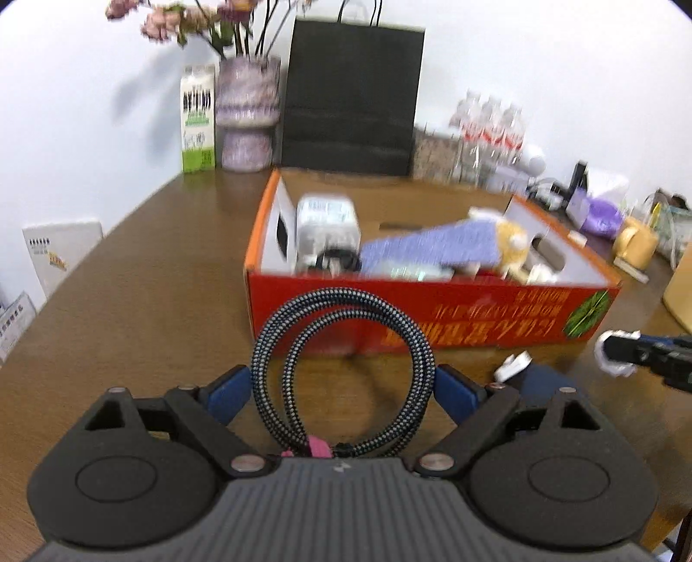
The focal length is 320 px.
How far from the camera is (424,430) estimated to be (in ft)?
0.598

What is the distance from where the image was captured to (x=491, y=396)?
0.301ft

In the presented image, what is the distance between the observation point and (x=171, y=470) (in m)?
0.050

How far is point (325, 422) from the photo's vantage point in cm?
18.4

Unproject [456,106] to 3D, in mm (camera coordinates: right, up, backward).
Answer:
(264, 435, -643)

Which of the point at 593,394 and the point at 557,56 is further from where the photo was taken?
the point at 557,56

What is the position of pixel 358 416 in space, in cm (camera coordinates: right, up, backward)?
(0.8, -7.9, -18.9)

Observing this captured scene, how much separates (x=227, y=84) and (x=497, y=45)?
62.4 cm

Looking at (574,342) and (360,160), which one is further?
(360,160)

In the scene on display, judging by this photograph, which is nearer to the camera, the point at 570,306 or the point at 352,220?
the point at 570,306

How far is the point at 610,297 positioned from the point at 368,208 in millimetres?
296

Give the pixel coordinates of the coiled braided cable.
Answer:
(343,372)

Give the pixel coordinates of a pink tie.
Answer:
[317,447]

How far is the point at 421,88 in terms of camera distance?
24.38 inches

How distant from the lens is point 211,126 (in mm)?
561

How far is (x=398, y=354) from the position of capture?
23.1 cm

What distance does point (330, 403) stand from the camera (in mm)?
195

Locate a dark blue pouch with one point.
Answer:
(545, 380)

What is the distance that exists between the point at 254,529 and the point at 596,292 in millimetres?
294

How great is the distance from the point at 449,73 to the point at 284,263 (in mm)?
657
